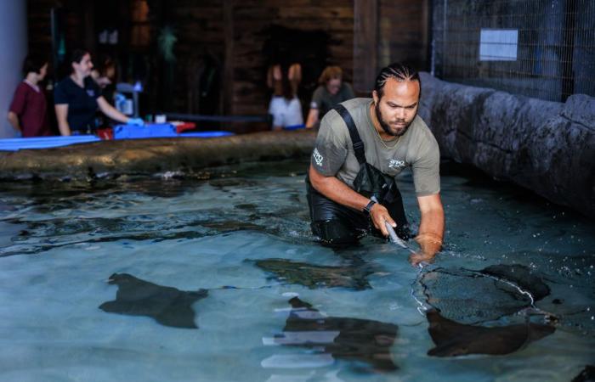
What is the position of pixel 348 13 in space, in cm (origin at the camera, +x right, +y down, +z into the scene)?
(92, -320, 1504)

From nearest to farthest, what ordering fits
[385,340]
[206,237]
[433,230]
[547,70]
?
[385,340] < [433,230] < [206,237] < [547,70]

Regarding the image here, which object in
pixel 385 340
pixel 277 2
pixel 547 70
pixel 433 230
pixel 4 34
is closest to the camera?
pixel 385 340

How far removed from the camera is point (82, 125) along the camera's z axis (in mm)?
10477

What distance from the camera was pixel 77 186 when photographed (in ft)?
29.6

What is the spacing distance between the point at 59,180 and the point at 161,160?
3.97ft

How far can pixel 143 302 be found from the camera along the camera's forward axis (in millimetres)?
5066

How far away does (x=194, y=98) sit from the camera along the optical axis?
16.3 m

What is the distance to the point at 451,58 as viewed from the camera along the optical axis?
11.7 metres

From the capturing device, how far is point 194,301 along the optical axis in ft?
16.7

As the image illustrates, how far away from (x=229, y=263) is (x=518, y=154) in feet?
12.0

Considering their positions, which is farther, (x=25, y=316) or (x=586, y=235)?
(x=586, y=235)

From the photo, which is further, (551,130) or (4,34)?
(4,34)

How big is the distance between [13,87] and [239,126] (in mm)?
5368

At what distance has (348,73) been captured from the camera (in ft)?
50.0

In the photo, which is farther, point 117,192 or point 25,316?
point 117,192

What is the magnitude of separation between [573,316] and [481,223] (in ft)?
9.13

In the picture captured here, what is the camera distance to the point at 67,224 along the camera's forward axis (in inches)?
283

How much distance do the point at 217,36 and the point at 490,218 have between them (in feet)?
30.1

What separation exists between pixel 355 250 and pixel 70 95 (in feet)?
17.3

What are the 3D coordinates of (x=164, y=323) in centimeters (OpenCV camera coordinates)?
(-75, 74, 469)

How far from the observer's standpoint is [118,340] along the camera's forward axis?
174 inches

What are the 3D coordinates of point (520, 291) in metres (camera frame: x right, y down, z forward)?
(1.38, 0.62, 5.18)
